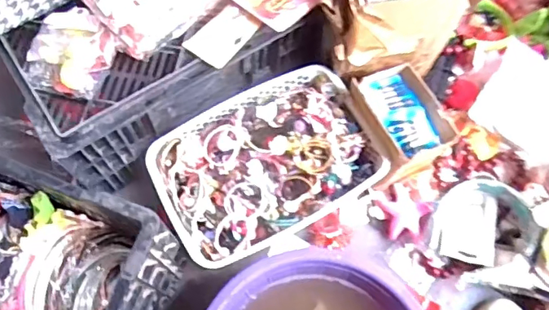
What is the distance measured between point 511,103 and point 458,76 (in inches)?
3.76

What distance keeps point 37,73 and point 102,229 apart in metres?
0.204

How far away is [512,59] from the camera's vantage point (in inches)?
30.11

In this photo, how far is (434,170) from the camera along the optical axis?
2.414ft

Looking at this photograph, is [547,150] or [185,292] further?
[547,150]

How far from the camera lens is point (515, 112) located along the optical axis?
2.524 ft

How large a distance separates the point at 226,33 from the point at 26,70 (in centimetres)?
24.6

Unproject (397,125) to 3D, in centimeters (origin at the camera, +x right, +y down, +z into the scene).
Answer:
(16.5, -4.0, 68.0)

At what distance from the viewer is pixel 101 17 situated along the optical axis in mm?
557

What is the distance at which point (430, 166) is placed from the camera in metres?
0.738

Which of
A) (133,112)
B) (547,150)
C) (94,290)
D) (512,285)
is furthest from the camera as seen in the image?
(547,150)

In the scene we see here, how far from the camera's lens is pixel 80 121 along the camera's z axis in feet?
1.948

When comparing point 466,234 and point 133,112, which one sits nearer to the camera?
point 133,112

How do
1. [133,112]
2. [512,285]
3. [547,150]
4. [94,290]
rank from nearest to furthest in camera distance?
1. [94,290]
2. [133,112]
3. [512,285]
4. [547,150]

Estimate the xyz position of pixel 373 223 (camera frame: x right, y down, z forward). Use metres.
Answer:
(0.146, 0.101, 0.746)

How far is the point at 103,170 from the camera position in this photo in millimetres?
682

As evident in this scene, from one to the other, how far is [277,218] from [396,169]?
0.563 ft

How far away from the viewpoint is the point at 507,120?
0.768 meters

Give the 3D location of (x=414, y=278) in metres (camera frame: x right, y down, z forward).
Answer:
(0.201, 0.177, 0.728)

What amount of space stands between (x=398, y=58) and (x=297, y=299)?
1.168 ft

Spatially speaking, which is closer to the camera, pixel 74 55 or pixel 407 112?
pixel 74 55

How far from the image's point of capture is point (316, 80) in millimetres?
738

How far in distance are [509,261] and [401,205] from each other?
16.1cm
